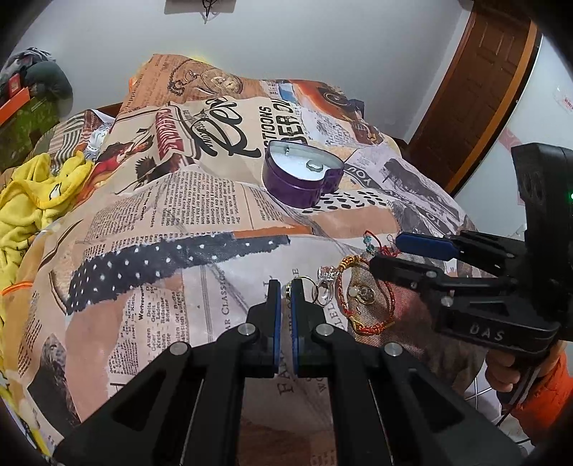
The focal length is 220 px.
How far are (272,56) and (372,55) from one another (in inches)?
30.66

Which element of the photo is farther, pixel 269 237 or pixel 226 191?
pixel 226 191

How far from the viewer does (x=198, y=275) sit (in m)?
0.14

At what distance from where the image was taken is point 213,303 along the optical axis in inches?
5.32

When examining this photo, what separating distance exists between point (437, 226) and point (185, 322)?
1.007ft

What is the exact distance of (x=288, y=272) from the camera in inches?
6.07

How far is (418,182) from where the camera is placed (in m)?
0.35

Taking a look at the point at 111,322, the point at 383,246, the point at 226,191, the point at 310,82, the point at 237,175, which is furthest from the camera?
the point at 310,82

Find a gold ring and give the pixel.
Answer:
[288,289]

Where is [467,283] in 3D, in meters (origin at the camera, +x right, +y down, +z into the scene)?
(0.101, 0.029, 0.090)

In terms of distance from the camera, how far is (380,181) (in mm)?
319

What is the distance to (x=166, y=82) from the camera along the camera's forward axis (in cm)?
42.1

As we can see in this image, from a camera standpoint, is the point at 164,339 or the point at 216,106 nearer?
the point at 164,339

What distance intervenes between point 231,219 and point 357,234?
12.7 centimetres

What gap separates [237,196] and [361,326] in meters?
0.15

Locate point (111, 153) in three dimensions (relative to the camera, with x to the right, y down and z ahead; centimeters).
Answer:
(-32.3, -14.3, 28.9)

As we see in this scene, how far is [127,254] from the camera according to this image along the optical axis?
0.414 feet

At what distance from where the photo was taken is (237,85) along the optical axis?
0.52 m
